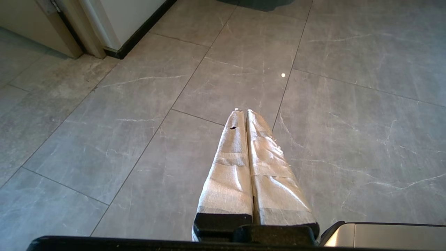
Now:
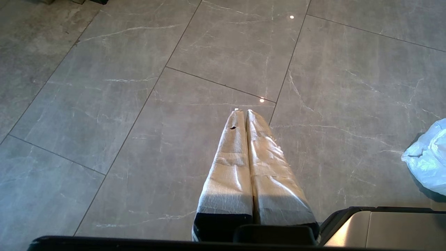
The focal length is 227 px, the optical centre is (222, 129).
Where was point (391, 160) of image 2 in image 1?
[378, 192]
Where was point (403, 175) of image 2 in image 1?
[391, 205]
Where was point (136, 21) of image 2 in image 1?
[147, 72]
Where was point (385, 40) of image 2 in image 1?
[360, 89]
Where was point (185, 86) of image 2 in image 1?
[187, 125]
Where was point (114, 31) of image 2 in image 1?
[128, 80]
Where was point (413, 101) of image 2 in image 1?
[390, 139]
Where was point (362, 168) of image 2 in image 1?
[351, 199]
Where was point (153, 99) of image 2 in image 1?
[158, 136]
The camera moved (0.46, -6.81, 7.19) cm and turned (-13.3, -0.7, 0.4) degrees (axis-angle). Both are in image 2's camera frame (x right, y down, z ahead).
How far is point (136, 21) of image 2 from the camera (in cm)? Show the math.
Match in image 1: (147, 72)
Lens distortion: small
Corrected for the turn = (147, 72) rotated by (13.3, 0.7, -0.4) degrees = (143, 12)
Parallax in y = 12 - 21 = -9 px, too small to triangulate
Depth ~ 89.0 cm
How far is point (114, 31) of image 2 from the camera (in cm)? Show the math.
Match in image 1: (128, 80)
Lens distortion: small
Corrected for the turn = (128, 80) rotated by (13.3, 0.7, -0.4) degrees = (123, 22)
Parallax in x = 123 - 114 = 9 px, too small to triangulate
Depth ~ 87.6 cm
